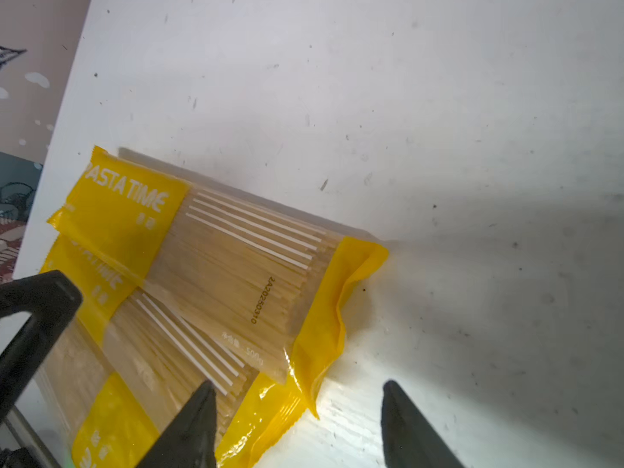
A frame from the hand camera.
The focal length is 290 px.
<question>Depth to the surface at (582, 451), please.</question>
<answer>Roughly 0.12m from the viewpoint.</answer>
<question>Depth to the surface at (222, 24), please.</question>
<answer>Roughly 0.26m from the viewpoint.</answer>
<question>Depth to the surface at (500, 147), please.</question>
<answer>Roughly 0.15m from the viewpoint.</answer>
<question>Depth to the surface at (535, 289), please.</question>
<answer>Roughly 0.14m from the viewpoint.</answer>
<question>Depth to the surface at (536, 410), please.</question>
<answer>Roughly 0.13m from the viewpoint.</answer>
<question>Depth to the surface at (523, 290), please.</question>
<answer>Roughly 0.14m from the viewpoint.</answer>
